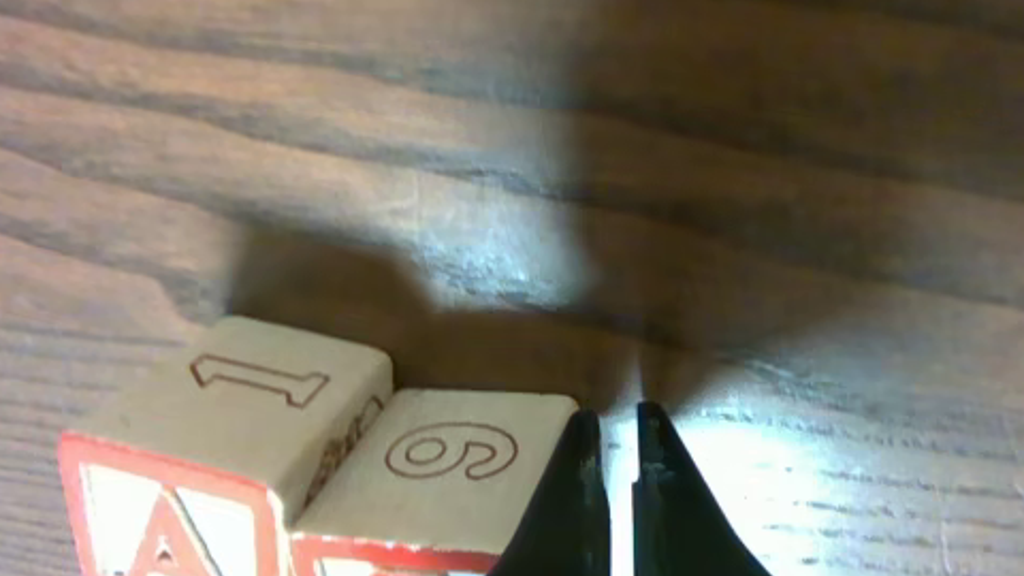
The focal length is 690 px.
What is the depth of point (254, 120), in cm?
9.7
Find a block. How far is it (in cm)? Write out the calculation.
Location: (203, 457)
Edges: (60, 460), (342, 460)
Size in the image = 342 − 60 = 282 px
Real size ≈ 3.5 cm
Depth = focal length × real size ÷ size in the image = 690 × 3.5 ÷ 282 = 8.6 cm
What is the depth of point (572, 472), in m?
0.075
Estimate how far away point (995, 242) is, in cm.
8.4
